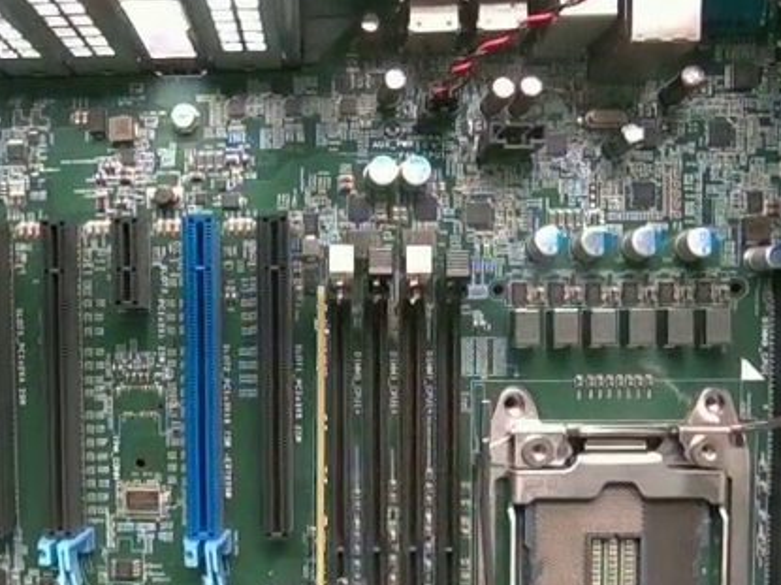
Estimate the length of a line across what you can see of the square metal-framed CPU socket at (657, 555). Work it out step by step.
Actual size ≈ 7.4 cm
Opposite edges: (488, 554), (751, 557)
Apparent size = √((751 - 488)² + (557 - 554)²) = 263 px
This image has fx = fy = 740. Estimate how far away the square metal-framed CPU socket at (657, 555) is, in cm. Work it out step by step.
Depth = focal length · actual size / apparent size = 740 · 7.4 / 263 = 20.8 cm
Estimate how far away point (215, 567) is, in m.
0.201
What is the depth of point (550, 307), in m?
0.208
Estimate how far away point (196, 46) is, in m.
0.196
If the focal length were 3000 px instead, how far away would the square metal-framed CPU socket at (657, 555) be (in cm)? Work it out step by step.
Depth = focal length · actual size / apparent size = 3000 · 7.4 / 263 = 84.4 cm
